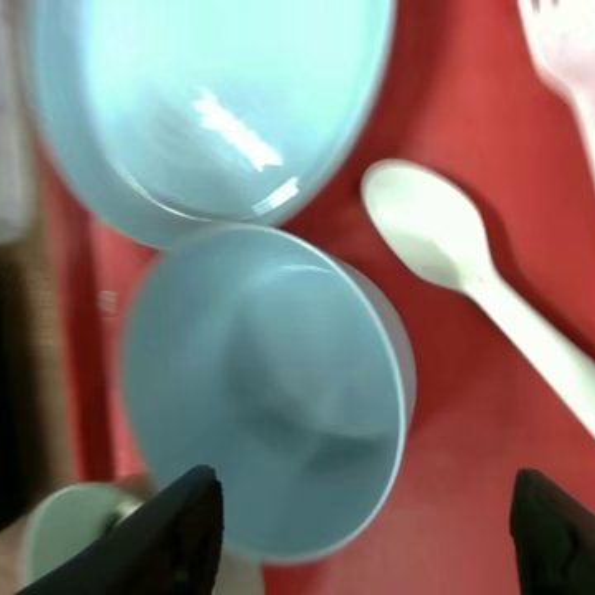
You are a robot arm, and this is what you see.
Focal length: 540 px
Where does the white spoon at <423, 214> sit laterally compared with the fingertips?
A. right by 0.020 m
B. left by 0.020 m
A
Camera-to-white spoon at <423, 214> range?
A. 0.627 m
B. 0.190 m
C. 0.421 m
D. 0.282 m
B
